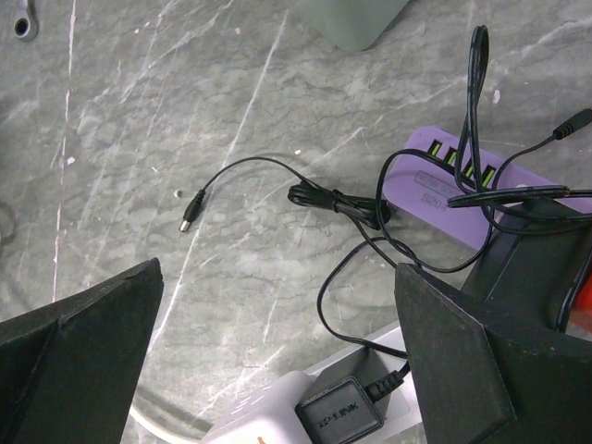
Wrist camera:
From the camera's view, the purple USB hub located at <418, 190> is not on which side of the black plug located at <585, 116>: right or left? right
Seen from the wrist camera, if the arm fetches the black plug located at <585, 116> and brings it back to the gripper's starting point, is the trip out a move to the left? no
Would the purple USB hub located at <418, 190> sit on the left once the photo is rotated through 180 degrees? yes
